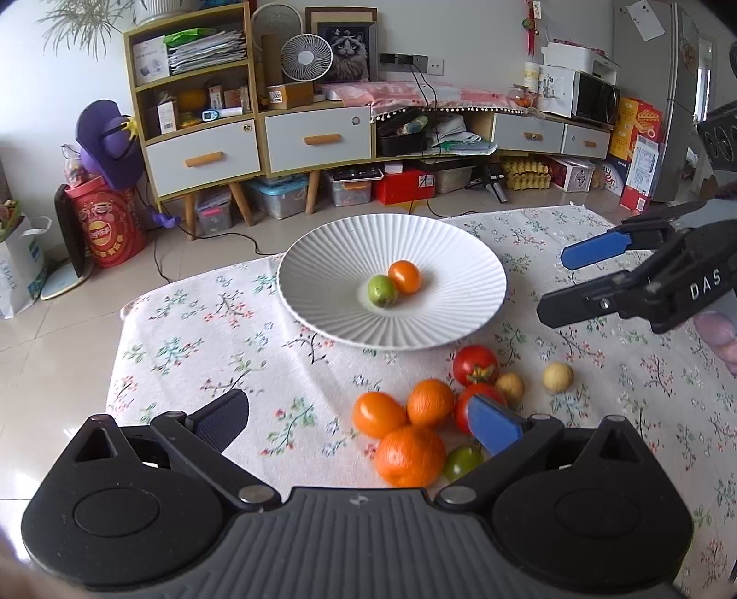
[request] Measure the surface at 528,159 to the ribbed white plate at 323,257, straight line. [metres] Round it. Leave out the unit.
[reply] 1.53
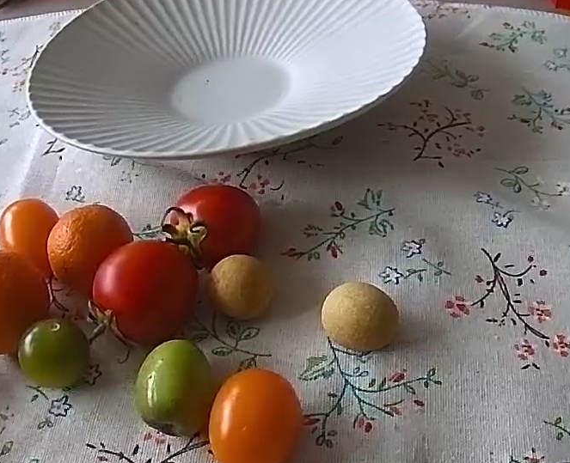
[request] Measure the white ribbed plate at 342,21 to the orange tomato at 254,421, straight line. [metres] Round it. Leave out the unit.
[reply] 0.25
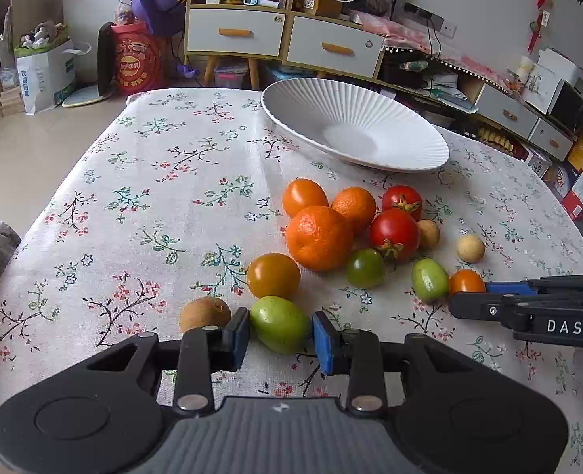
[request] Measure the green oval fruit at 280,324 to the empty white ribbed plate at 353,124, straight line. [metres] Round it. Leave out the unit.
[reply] 0.28
